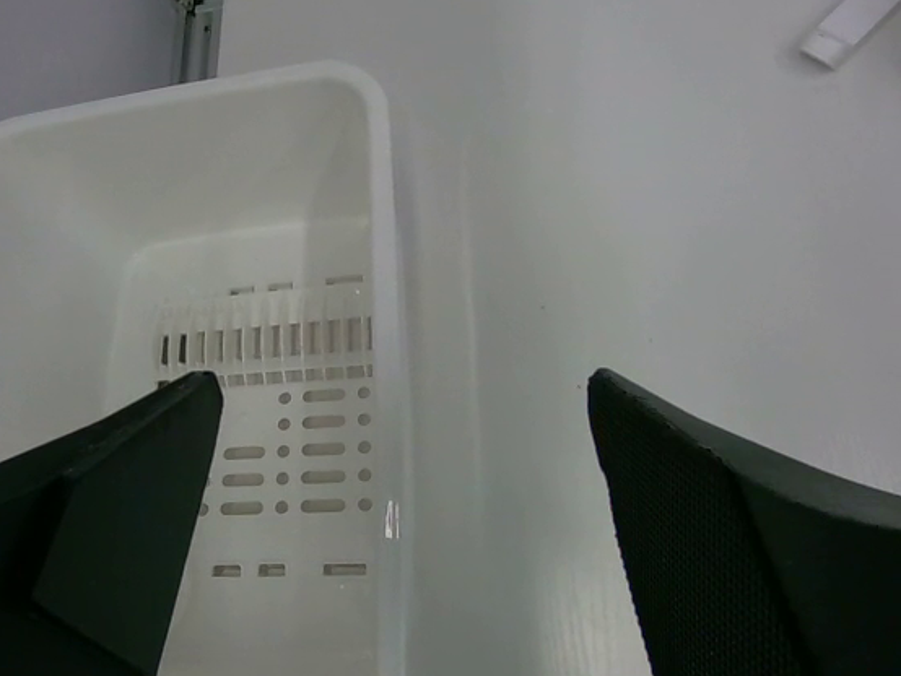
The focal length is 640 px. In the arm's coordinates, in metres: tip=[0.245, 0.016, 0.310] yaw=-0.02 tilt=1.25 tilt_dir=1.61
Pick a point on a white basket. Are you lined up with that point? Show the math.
White basket: pixel (386, 208)
Spot straight below the gripper: (490, 493)
Error right in the picture ≈ -0.031 m
Error up in the picture ≈ 0.120 m
Picture right, in the arm's axes = (cos(yaw), sin(yaw)) = (cos(-0.02), sin(-0.02)) = (1.000, -0.020)
Picture up, in the arm's axes = (-sin(yaw), cos(yaw)) = (0.020, 1.000)
Move = error right · picture right + error up · picture up = -0.031 · (1.000, -0.020) + 0.120 · (0.020, 1.000) = (-0.029, 0.121) m
Target = tip + move = (0.245, 0.016) + (-0.029, 0.121) = (0.216, 0.137) m
Length of the move = √((-0.029)² + 0.121²) = 0.124 m
Lined up (within 0.02 m)? 0.124 ≥ 0.02, so no
